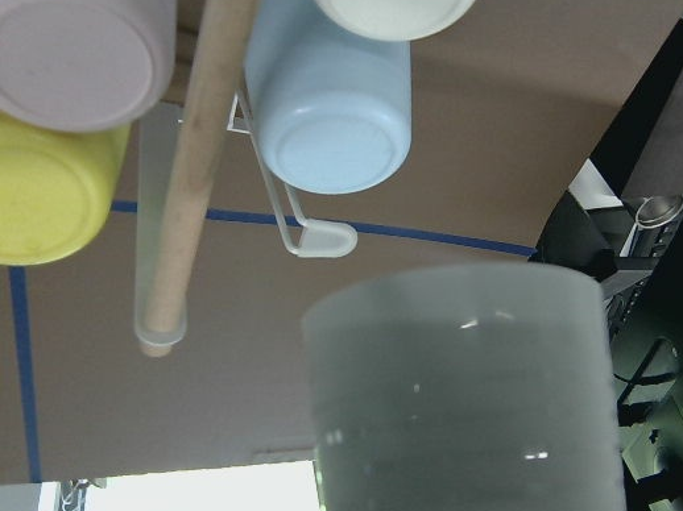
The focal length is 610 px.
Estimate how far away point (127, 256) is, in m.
0.444
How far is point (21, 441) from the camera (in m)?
0.576
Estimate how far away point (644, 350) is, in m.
0.619
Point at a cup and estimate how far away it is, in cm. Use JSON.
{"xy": [464, 401], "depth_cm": 10.5}
